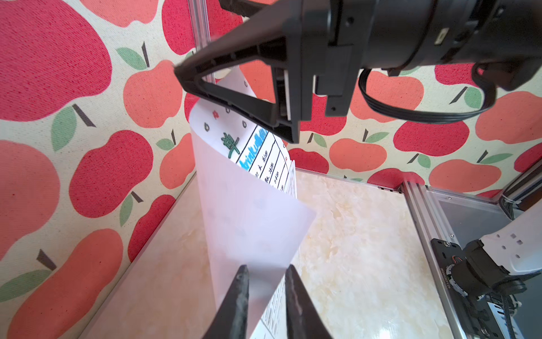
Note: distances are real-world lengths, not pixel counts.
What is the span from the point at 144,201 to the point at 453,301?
75.5 centimetres

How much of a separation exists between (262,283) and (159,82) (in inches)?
20.03

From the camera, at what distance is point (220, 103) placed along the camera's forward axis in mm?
131

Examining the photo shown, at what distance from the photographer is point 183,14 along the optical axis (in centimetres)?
48.9

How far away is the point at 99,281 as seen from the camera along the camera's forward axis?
0.39 meters

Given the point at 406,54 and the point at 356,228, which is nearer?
the point at 406,54

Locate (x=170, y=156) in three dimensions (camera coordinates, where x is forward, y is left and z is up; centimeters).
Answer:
(54.4, 27.6, 2.7)

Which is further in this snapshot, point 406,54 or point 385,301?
point 385,301

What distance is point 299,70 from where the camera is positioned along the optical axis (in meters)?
0.09

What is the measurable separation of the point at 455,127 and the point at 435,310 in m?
0.45

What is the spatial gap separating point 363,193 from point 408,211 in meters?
0.14

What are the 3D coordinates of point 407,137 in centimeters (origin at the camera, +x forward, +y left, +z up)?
(59.2, -43.9, 8.5)

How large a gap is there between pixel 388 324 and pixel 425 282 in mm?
150

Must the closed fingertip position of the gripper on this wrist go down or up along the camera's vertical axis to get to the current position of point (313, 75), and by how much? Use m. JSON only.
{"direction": "up", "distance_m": 0.091}

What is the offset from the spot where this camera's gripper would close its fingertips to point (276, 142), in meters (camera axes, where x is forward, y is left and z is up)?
(0.110, -0.010, 0.074)

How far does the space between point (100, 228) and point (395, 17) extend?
1.722ft

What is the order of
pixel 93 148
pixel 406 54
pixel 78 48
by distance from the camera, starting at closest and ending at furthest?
pixel 406 54 → pixel 78 48 → pixel 93 148

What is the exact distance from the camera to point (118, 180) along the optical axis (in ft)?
1.32

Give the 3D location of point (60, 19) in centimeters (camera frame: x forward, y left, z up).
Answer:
(27.2, 29.8, 19.8)

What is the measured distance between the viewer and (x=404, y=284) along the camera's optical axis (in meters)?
0.45

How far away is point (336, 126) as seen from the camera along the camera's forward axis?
0.62 metres

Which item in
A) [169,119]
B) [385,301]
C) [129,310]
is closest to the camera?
[129,310]

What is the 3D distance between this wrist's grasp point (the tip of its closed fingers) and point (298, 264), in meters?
0.42

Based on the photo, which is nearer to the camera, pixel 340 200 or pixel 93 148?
pixel 93 148

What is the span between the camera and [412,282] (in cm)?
45.6

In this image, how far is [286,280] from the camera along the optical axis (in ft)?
0.28

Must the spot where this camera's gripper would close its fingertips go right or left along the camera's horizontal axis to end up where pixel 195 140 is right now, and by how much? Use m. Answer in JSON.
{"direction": "left", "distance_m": 0.041}
